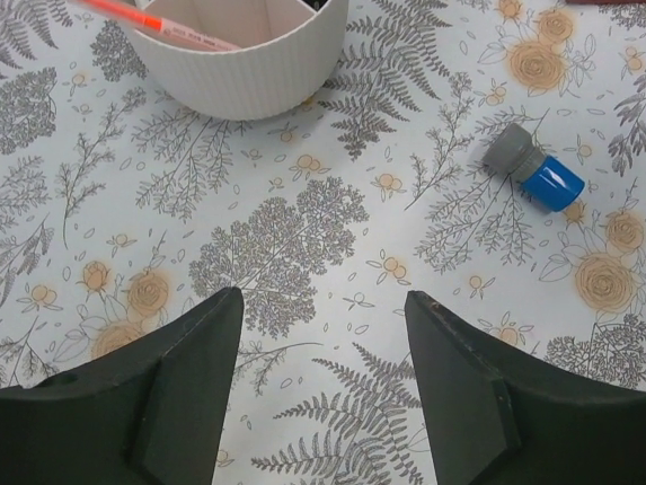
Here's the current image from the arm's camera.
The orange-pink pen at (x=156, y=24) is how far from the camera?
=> roughly 9.4 inches
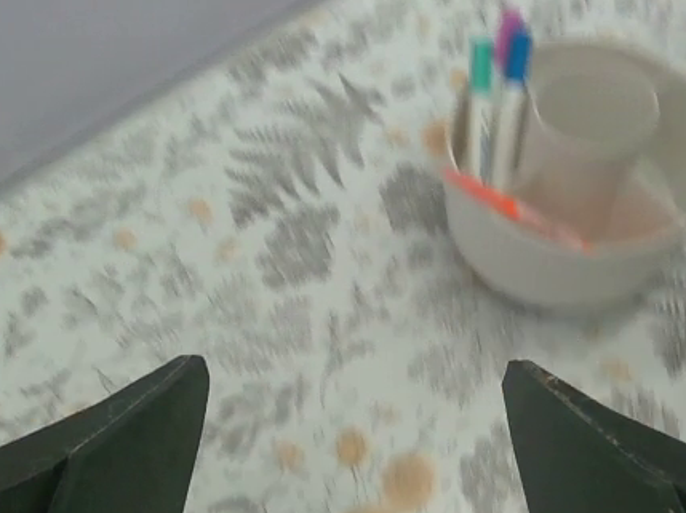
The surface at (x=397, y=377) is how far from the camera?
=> roughly 15.1 inches
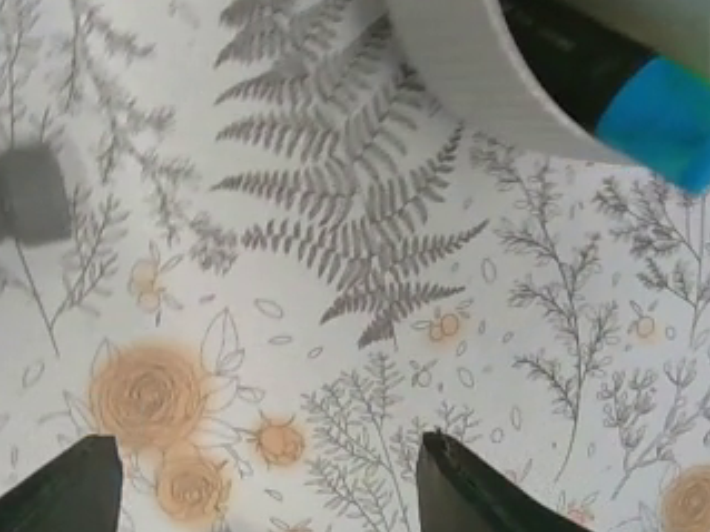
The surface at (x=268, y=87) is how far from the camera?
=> roughly 12.6 inches
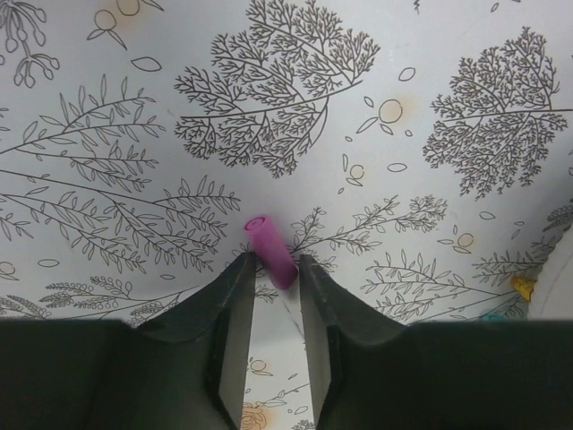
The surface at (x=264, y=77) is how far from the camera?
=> roughly 4.8 inches
